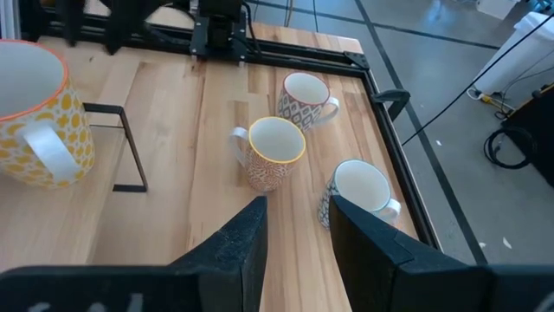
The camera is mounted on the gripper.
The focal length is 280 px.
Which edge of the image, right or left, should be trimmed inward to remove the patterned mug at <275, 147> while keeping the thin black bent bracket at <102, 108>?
right
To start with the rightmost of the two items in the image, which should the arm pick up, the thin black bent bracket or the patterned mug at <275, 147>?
the patterned mug
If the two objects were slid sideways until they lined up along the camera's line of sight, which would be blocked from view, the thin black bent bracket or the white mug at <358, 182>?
the white mug
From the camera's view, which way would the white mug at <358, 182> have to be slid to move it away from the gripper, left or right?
right
